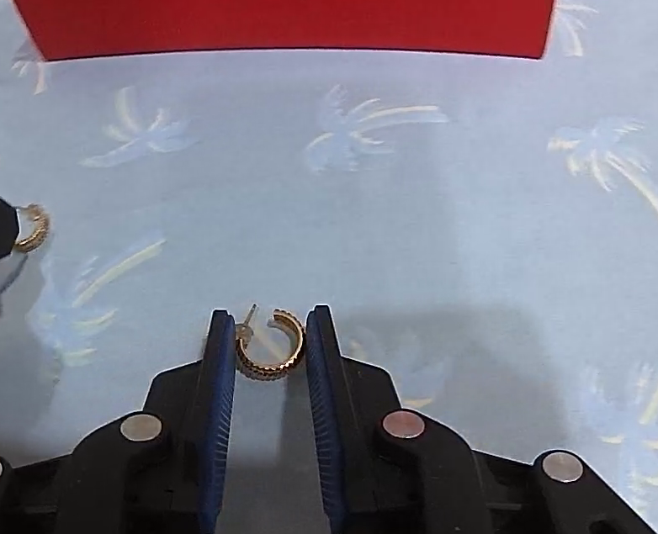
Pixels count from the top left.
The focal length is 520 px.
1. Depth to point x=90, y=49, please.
about 21.2 cm
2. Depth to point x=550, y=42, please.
about 19.8 cm
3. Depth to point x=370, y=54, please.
about 19.9 cm
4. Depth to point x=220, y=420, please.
about 9.0 cm
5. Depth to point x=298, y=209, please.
about 15.9 cm
